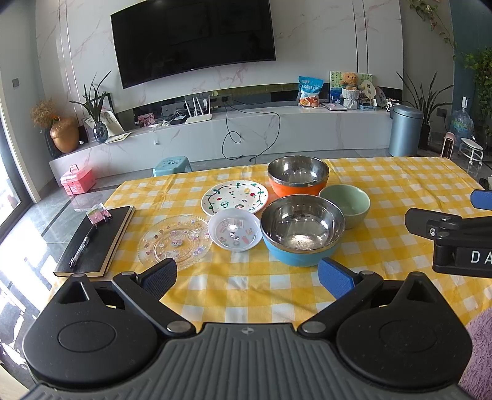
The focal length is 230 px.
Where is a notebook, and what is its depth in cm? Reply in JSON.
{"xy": [96, 257], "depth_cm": 36.1}
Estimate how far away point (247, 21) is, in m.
1.217
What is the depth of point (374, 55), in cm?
136.7
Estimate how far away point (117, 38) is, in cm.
120.8
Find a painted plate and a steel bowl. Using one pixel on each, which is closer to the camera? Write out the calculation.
Painted plate: at (243, 195), depth ≈ 51.1 cm
Steel bowl: at (298, 224), depth ≈ 35.6 cm
Comparison: 35.6 < 51.1
Closer: steel bowl
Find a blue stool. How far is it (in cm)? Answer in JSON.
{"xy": [169, 166], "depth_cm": 134.3}
